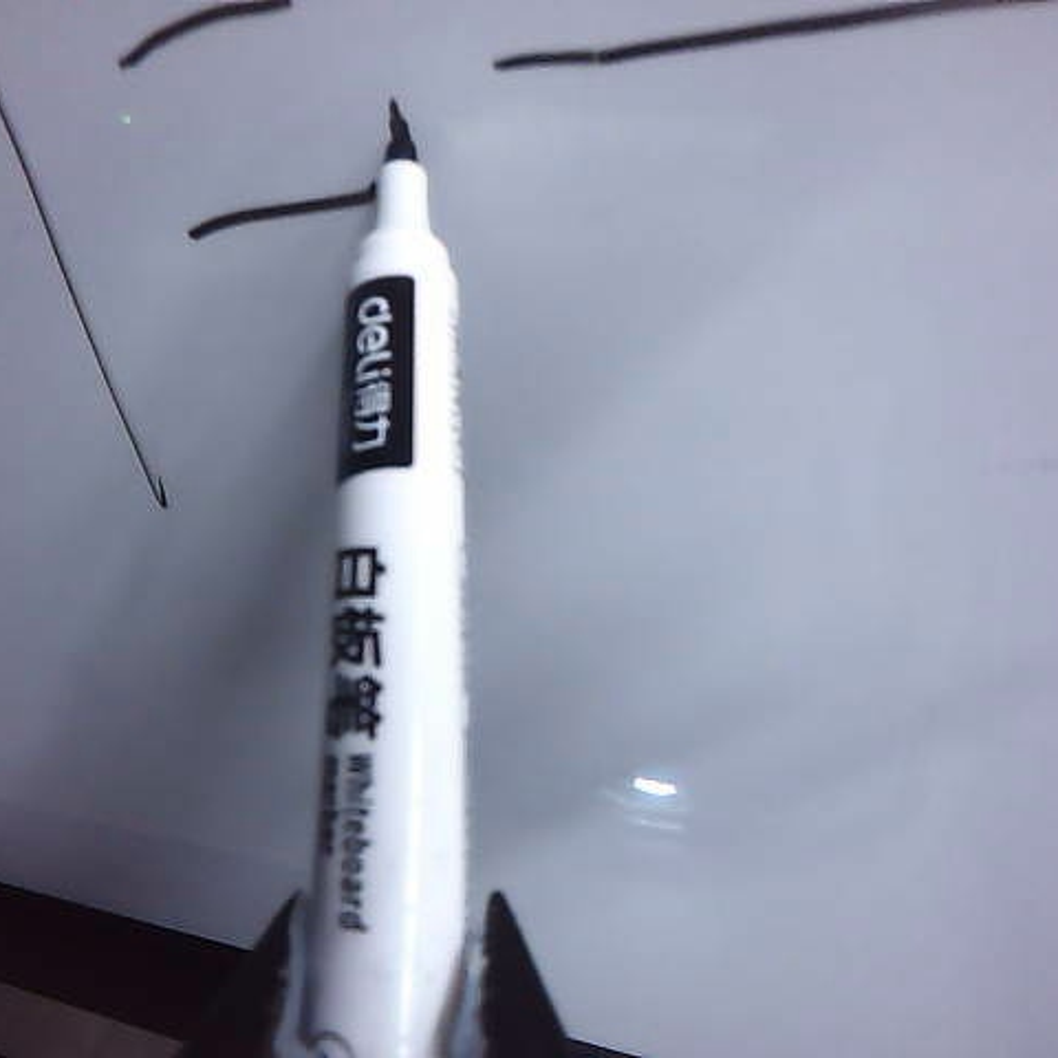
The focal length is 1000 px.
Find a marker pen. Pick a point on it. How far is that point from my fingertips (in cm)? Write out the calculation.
Where the fingertips would meet: pixel (401, 916), depth: about 9.6 cm
Marker pen: pixel (386, 909), depth: about 9.0 cm
Ahead = object depth - fingertip depth = 9.0 - 9.6 = -0.6 cm
Right of the fingertips: about -0.1 cm
Down from the fingertips: about -0.3 cm
Distance = sqrt(ahead^2 + right^2 + down^2) = sqrt((-0.6)^2 + (-0.1)^2 + (-0.3)^2) = 0.7 cm
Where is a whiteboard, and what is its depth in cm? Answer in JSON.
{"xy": [823, 336], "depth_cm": 14.7}
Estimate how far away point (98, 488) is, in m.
0.224
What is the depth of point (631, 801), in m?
0.239
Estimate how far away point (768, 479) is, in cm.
16.6
